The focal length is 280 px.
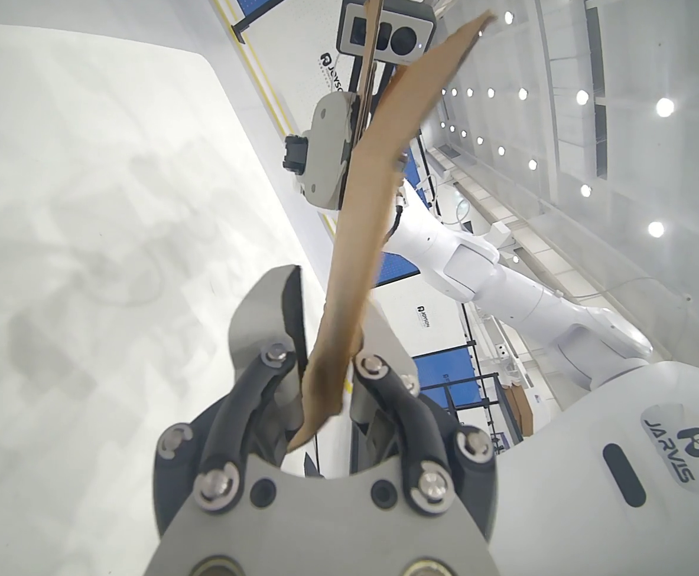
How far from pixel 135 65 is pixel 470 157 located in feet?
23.922

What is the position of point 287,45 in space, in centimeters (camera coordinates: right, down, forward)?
(-53.2, -210.8, 237.0)

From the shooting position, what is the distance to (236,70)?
2.123 metres

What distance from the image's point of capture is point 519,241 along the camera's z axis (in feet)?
17.837

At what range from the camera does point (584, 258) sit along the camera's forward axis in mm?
4594

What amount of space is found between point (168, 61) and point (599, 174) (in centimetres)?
541.2

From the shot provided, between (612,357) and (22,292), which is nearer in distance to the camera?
(22,292)

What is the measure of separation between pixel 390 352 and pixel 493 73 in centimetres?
676.1

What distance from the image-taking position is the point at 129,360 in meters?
0.219

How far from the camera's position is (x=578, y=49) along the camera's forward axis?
3577mm

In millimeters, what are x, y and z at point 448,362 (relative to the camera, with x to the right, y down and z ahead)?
(1292, 974, 3781)

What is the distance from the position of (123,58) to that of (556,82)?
5.670 m

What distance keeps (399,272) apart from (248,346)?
11.145ft

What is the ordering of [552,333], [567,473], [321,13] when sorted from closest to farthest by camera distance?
1. [567,473]
2. [552,333]
3. [321,13]

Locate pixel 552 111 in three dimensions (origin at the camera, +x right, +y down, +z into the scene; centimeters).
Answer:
(304.7, -264.7, 430.8)

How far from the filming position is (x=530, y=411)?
1.719 metres

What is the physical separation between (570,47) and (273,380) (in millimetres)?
5636

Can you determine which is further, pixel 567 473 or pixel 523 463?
pixel 523 463

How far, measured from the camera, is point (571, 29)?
3537mm

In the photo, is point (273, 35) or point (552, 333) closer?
point (552, 333)

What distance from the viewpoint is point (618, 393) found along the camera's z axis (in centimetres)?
36.1

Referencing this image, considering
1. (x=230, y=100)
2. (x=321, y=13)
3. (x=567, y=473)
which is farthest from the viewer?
(x=321, y=13)

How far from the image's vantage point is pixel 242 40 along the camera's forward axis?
2.335 metres
